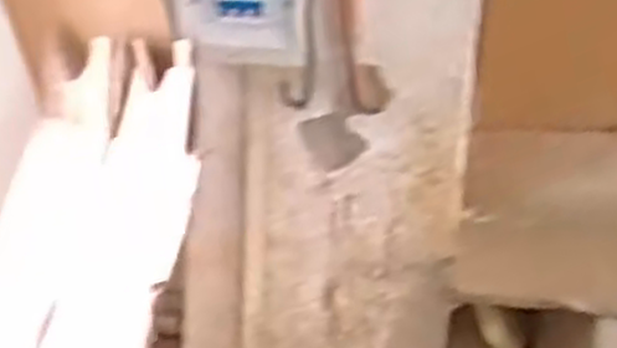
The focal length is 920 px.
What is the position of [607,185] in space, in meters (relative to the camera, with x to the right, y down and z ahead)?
(0.412, 0.018, 1.372)

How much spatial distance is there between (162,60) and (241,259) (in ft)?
0.900

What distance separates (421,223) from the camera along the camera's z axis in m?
1.169

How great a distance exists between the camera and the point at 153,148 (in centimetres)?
107.1

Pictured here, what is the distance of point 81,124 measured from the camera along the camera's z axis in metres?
1.274

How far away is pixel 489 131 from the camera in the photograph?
152.5cm

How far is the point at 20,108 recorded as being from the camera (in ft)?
6.350

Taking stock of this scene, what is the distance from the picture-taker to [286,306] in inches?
47.38

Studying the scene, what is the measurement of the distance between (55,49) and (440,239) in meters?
0.627

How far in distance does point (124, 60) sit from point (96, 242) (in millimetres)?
252

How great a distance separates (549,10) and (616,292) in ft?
1.582

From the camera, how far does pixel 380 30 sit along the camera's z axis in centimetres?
107.3

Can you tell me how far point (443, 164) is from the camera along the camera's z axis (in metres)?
1.138

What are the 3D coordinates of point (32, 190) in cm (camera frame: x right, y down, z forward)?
(-40.3, 2.4, 130.7)

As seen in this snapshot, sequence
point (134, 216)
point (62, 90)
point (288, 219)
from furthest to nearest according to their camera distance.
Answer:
1. point (62, 90)
2. point (288, 219)
3. point (134, 216)

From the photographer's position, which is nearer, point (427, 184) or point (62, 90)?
point (427, 184)

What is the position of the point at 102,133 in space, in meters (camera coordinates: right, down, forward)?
(-0.278, -0.055, 1.222)

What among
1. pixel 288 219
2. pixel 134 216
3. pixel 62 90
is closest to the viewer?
pixel 134 216

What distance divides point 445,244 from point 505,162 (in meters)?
0.340

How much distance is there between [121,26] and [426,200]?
0.458 metres

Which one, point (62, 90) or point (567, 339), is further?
point (62, 90)

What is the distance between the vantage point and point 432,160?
1149 millimetres

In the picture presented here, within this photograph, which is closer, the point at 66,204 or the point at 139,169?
the point at 139,169
